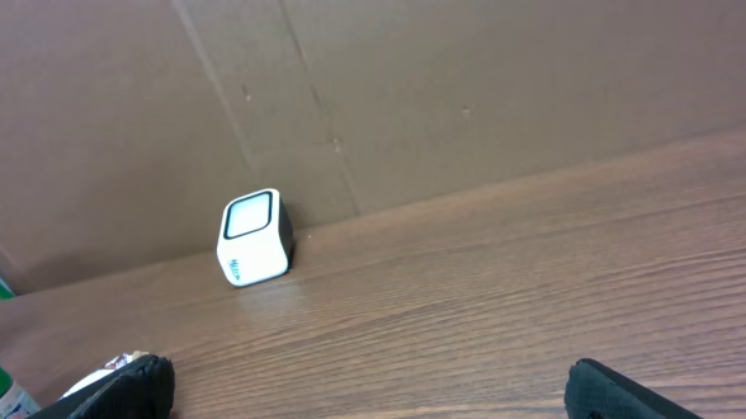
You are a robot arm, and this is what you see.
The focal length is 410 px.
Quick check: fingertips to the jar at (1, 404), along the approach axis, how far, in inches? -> The jar at (1, 404): 7.3 inches.
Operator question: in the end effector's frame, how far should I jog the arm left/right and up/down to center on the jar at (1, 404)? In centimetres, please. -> You'd move 32.2 centimetres to the left and 21.6 centimetres down.
